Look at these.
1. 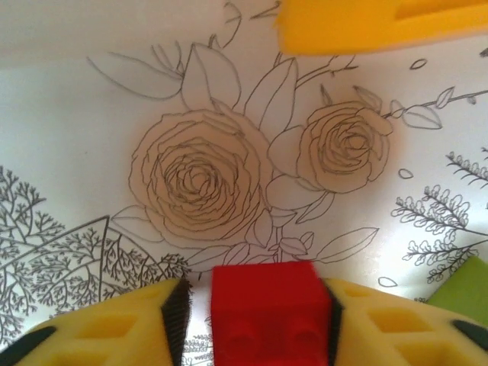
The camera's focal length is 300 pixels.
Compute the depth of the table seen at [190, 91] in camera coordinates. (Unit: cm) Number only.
7.6
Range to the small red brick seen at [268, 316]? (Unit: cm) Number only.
7.5
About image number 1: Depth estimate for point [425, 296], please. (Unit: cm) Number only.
9.9
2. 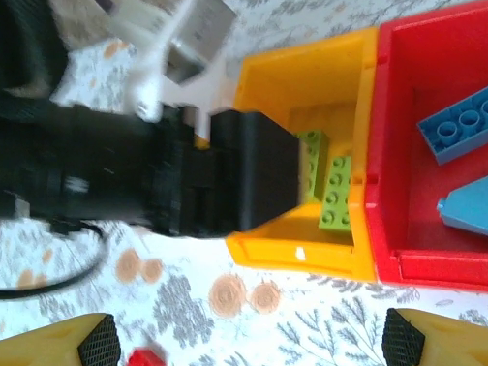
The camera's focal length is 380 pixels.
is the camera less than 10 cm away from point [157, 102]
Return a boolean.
False
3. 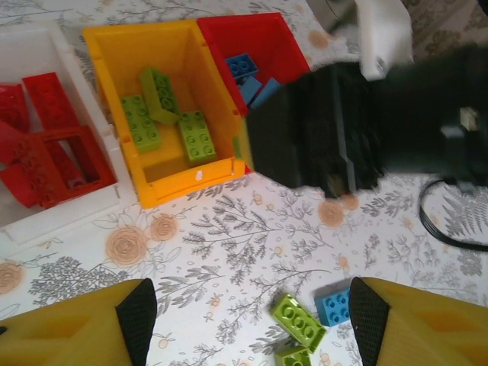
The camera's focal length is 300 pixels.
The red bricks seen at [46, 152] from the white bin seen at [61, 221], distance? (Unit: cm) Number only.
6.2
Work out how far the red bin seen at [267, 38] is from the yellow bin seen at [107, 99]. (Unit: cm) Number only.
23.2
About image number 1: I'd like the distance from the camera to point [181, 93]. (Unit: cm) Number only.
7.7
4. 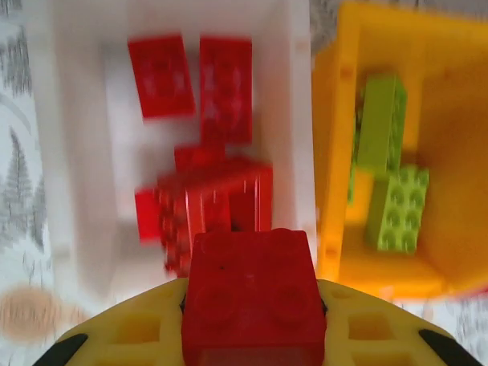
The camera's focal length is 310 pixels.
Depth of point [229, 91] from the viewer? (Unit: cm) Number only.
19.3
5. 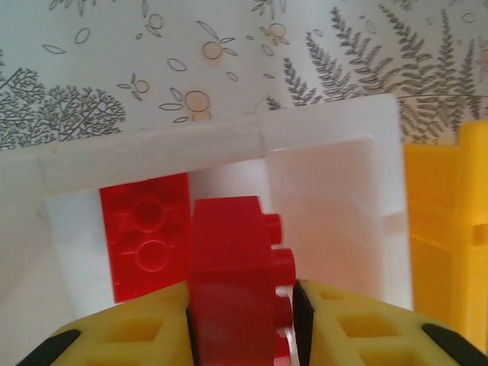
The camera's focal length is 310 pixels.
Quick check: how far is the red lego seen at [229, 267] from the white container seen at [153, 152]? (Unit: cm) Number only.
3.0
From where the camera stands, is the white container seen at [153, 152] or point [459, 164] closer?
white container seen at [153, 152]
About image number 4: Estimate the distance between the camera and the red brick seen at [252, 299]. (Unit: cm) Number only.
6.9
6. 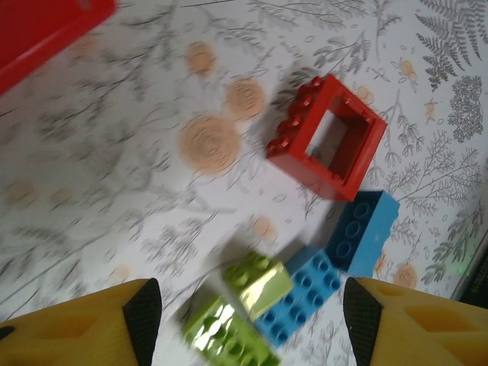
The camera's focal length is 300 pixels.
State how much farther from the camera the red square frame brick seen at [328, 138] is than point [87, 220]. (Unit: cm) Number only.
6.2
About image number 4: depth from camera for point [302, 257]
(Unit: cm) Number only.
7.9
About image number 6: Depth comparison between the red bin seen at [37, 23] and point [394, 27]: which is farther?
point [394, 27]
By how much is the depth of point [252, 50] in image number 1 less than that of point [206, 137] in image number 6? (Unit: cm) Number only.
11.8
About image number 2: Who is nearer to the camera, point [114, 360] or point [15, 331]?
point [114, 360]
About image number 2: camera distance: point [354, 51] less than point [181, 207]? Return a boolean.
False
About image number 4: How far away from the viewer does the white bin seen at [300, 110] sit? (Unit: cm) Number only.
14.7
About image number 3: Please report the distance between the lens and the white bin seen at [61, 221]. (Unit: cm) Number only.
26.3
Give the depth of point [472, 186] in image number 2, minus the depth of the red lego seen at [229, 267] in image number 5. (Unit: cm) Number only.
17.1
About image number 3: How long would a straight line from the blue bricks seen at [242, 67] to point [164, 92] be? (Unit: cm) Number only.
12.3
